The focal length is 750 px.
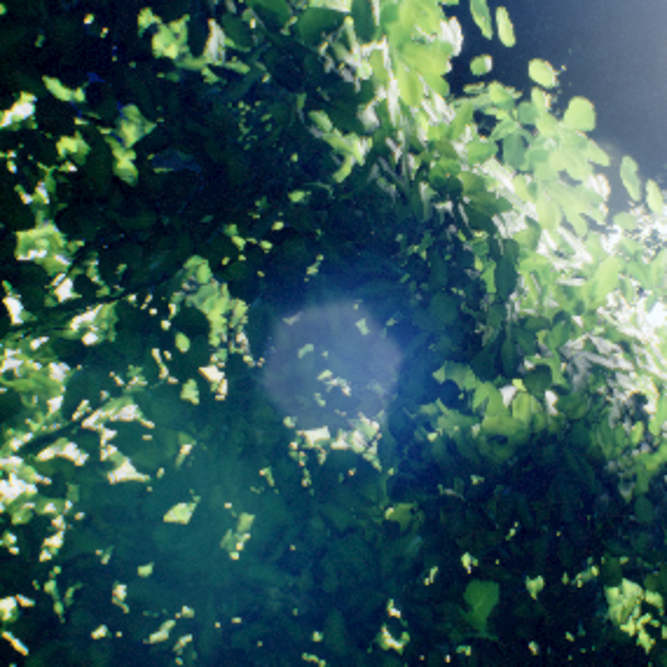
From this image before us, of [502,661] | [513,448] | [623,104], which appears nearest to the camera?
[513,448]

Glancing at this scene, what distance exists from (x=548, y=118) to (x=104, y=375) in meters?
0.86

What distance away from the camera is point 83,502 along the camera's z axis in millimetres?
1352

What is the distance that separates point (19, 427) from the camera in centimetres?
234

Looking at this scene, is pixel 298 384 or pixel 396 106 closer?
pixel 396 106

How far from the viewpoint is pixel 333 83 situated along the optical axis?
103cm

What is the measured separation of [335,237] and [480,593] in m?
0.55

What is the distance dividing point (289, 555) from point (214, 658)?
0.41 meters

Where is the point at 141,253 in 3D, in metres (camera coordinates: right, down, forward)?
(-0.25, -0.11, 1.09)

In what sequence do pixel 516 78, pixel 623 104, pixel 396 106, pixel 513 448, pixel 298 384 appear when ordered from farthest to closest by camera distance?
1. pixel 516 78
2. pixel 623 104
3. pixel 513 448
4. pixel 298 384
5. pixel 396 106

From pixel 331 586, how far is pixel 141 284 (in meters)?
0.52

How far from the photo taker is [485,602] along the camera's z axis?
1.08m

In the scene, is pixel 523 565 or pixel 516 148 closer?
pixel 516 148

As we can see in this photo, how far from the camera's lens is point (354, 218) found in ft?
3.52

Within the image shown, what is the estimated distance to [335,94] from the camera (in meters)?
1.04

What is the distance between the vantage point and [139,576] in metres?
1.19

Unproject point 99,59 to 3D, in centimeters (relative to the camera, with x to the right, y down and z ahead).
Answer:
(-28, -34, 97)

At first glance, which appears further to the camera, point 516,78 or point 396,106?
point 516,78

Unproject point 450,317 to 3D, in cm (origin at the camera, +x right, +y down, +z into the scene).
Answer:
(19, -3, 116)

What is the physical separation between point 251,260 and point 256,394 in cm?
21

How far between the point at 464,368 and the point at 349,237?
16.9 inches

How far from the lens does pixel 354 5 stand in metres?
1.00

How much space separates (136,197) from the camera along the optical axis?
104cm
